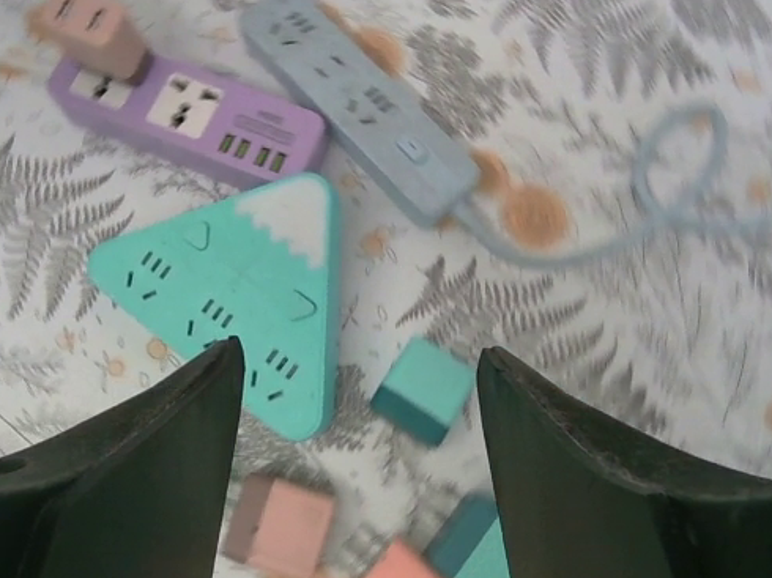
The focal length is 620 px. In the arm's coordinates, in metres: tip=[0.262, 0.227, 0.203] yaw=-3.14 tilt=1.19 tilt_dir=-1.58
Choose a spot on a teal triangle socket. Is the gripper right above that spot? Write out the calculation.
Teal triangle socket: at (229, 289)
Going straight down, the gripper lands at: (353, 427)
Gap right in the picture: about -0.064 m
Gap up in the picture: about 0.064 m
Picture right, in the arm's axes = (cos(yaw), sin(yaw)) = (cos(-3.14), sin(-3.14)) = (-1.000, -0.002)
Picture up, in the arm's axes = (-sin(yaw), cos(yaw)) = (0.002, -1.000)
Move = gap right * picture right + gap up * picture up = -0.064 * (-1.000, -0.002) + 0.064 * (0.002, -1.000) = (0.064, -0.064) m
Goal = tip + move = (0.262, 0.227) + (0.064, -0.064) = (0.326, 0.163) m
Length of the move = sqrt(0.064^2 + (-0.064)^2) = 0.091 m
Lined up (within 0.02 m)? 0.091 >= 0.02, so no
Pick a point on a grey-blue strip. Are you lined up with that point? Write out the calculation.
Grey-blue strip: at (358, 100)
Going straight down, the gripper lands at: (353, 427)
Gap right in the picture: about 0.000 m
Gap up in the picture: about 0.181 m
Picture right, in the arm's axes = (cos(yaw), sin(yaw)) = (cos(-3.14), sin(-3.14)) = (-1.000, -0.002)
Picture up, in the arm's axes = (-sin(yaw), cos(yaw)) = (0.002, -1.000)
Move = gap right * picture right + gap up * picture up = 0.000 * (-1.000, -0.002) + 0.181 * (0.002, -1.000) = (0.000, -0.181) m
Goal = tip + move = (0.262, 0.227) + (0.000, -0.181) = (0.262, 0.046) m
Length of the move = sqrt(0.000^2 + (-0.181)^2) = 0.181 m
Lined up (within 0.02 m)? 0.181 >= 0.02, so no
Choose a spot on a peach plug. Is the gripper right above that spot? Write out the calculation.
Peach plug: at (89, 29)
Going straight down, the gripper lands at: (353, 427)
Gap right in the picture: about -0.137 m
Gap up in the picture: about 0.187 m
Picture right, in the arm's axes = (cos(yaw), sin(yaw)) = (cos(-3.14), sin(-3.14)) = (-1.000, -0.002)
Picture up, in the arm's axes = (-sin(yaw), cos(yaw)) = (0.002, -1.000)
Move = gap right * picture right + gap up * picture up = -0.137 * (-1.000, -0.002) + 0.187 * (0.002, -1.000) = (0.137, -0.187) m
Goal = tip + move = (0.262, 0.227) + (0.137, -0.187) = (0.399, 0.040) m
Length of the move = sqrt(0.137^2 + (-0.187)^2) = 0.232 m
Lined up (within 0.02 m)? 0.232 >= 0.02, so no
